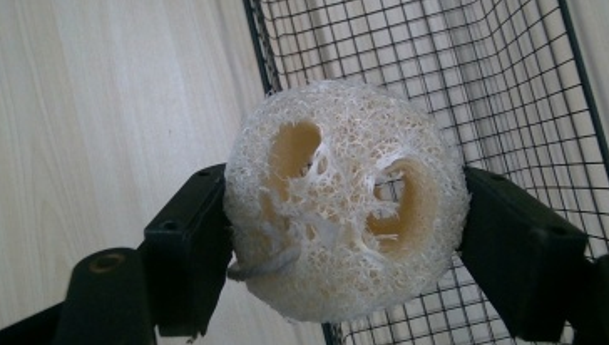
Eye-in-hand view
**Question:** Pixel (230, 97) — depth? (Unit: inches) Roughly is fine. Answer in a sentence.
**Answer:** It's roughly 10 inches from the lens.

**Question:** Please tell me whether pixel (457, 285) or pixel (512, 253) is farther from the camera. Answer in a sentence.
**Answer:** Pixel (457, 285) is further away.

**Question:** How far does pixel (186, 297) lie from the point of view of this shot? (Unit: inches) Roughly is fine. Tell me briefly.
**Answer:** Maybe 3 inches.

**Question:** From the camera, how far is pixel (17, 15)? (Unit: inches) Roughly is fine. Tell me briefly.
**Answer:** Approximately 11 inches.

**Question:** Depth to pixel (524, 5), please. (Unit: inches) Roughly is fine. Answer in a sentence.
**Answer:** I'd say 9 inches.

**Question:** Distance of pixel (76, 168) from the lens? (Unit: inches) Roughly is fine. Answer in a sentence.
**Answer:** Pixel (76, 168) sits about 10 inches away.

